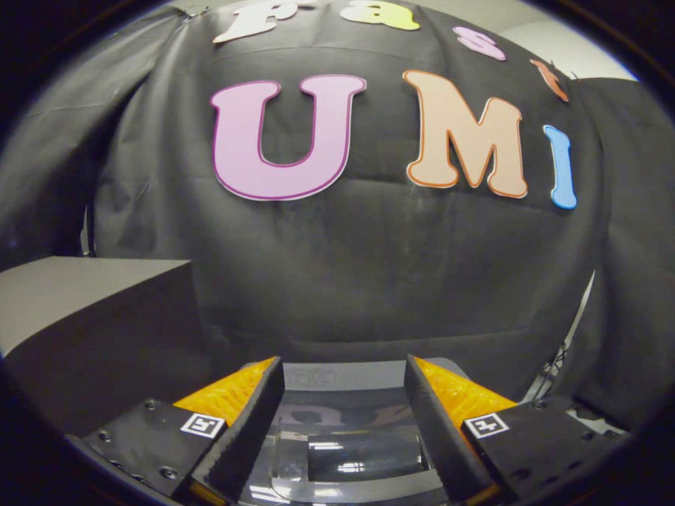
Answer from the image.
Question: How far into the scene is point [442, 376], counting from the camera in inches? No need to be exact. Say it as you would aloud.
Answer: Four inches

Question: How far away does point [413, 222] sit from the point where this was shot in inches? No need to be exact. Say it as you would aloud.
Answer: Eighteen inches

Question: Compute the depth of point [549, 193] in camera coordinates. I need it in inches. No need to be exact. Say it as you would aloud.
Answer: Eighteen inches

